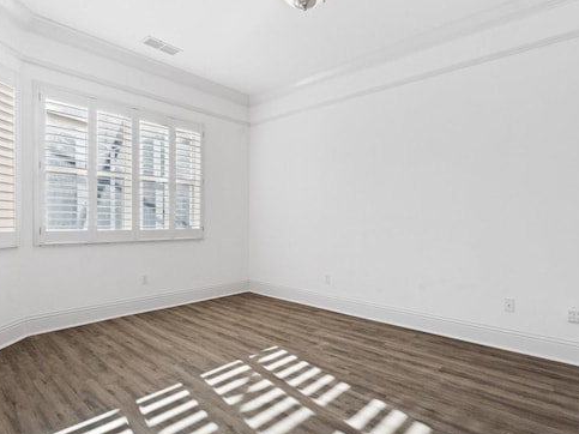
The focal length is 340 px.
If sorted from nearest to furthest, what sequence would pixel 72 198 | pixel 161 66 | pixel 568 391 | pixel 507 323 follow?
pixel 568 391
pixel 507 323
pixel 72 198
pixel 161 66

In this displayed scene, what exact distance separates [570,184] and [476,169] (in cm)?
76

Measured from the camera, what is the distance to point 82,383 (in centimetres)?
247

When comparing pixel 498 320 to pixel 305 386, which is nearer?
pixel 305 386

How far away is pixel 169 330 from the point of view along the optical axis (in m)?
3.70

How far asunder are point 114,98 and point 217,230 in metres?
2.23

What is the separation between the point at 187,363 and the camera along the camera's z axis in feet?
9.33

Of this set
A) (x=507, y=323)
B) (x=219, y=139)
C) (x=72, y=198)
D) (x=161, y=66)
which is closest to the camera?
(x=507, y=323)

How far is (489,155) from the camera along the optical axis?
3389mm

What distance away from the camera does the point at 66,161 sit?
3.76 metres

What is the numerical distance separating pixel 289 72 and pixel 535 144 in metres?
3.02

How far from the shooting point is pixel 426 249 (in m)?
3.80

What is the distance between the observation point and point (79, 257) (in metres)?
3.86

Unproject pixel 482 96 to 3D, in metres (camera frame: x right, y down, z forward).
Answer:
(1.91, -1.19, 3.45)

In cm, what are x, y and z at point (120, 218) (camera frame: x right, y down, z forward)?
(-209, 3, 423)

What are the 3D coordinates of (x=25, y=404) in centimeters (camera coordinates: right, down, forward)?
(-169, 120, 217)

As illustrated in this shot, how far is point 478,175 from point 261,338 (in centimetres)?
274

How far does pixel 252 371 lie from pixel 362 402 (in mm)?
915

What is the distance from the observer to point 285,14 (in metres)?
3.38

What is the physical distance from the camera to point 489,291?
11.0ft

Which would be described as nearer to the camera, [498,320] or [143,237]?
[498,320]

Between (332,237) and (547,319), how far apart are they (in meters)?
2.44

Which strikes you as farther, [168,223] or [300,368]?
[168,223]
